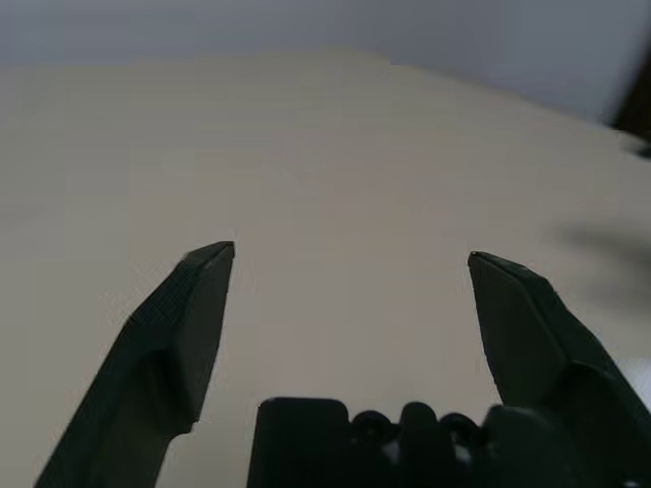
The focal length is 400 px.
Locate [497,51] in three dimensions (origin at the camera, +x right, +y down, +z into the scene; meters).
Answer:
(0.440, -0.495, 1.011)

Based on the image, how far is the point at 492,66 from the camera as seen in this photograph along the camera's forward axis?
103.6 centimetres

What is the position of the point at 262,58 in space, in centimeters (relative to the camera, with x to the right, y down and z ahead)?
(-13.5, -41.1, 87.6)

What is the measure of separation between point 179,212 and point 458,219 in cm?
25.4

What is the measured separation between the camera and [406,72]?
0.795 meters

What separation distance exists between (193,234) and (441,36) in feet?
3.099

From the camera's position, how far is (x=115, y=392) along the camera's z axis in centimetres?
6.7

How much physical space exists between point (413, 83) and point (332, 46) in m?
0.337

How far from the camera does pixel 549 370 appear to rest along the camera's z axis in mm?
78

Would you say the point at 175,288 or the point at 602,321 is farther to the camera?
the point at 602,321

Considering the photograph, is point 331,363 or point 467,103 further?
point 467,103

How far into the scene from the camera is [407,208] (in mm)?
380

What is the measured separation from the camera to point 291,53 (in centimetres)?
92.0

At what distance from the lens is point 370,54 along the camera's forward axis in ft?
3.045

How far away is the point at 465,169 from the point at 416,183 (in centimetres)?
7.2

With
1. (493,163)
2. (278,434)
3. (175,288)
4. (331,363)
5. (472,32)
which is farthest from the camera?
(472,32)

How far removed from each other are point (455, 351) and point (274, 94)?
548mm

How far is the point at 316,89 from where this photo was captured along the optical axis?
68.4cm

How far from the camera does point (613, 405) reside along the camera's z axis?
67 millimetres

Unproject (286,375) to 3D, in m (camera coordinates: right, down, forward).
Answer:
(-0.022, 0.074, 0.229)

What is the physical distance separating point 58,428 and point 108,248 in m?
0.154

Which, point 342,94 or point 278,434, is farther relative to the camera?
point 342,94

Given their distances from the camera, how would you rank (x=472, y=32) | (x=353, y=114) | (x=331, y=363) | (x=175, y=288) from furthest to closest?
(x=472, y=32), (x=353, y=114), (x=331, y=363), (x=175, y=288)
